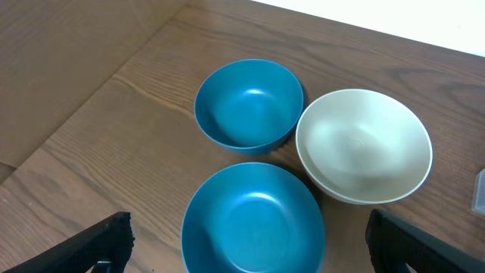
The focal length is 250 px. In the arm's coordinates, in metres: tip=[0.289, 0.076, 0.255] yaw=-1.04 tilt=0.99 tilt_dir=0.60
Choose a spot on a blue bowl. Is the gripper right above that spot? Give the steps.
Blue bowl: at (253, 231)
Going straight down, the gripper lands at: (262, 263)
Error right in the picture: about -0.012 m
Error up in the picture: about 0.041 m
Picture right, in the arm's axes = (cos(yaw), sin(yaw)) = (cos(-1.04), sin(-1.04)) = (0.506, -0.862)
Picture up, in the arm's axes = (-sin(yaw), cos(yaw)) = (0.862, 0.506)
Move = error right * picture right + error up * picture up = -0.012 * (0.506, -0.862) + 0.041 * (0.862, 0.506) = (0.029, 0.031) m
New position = tip + move = (0.289, 0.076) + (0.029, 0.031) = (0.318, 0.107) m
Distance to move = sqrt(0.029^2 + 0.031^2) = 0.042 m
Lined up (within 0.02 m)? 0.042 >= 0.02, so no
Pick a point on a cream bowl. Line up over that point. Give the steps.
Cream bowl: at (364, 148)
Going straight down, the gripper lands at: (262, 263)
Error right in the picture: about 0.163 m
Error up in the picture: about 0.161 m
Picture right, in the arm's axes = (cos(yaw), sin(yaw)) = (cos(-1.04), sin(-1.04)) = (0.506, -0.862)
Picture up, in the arm's axes = (-sin(yaw), cos(yaw)) = (0.862, 0.506)
Move = error right * picture right + error up * picture up = 0.163 * (0.506, -0.862) + 0.161 * (0.862, 0.506) = (0.221, -0.059) m
New position = tip + move = (0.289, 0.076) + (0.221, -0.059) = (0.510, 0.017) m
Distance to move = sqrt(0.221^2 + (-0.059)^2) = 0.229 m
Lined up to begin with (within 0.02 m)? 0.229 >= 0.02, so no
